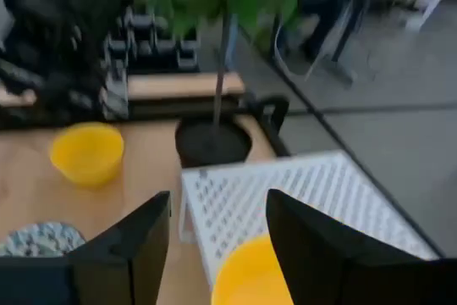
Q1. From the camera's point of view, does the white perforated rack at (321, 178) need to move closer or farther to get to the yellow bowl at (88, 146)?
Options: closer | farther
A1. farther

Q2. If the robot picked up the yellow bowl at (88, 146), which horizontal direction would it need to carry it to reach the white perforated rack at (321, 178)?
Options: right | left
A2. right

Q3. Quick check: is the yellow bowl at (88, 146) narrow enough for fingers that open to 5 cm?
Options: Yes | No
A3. No

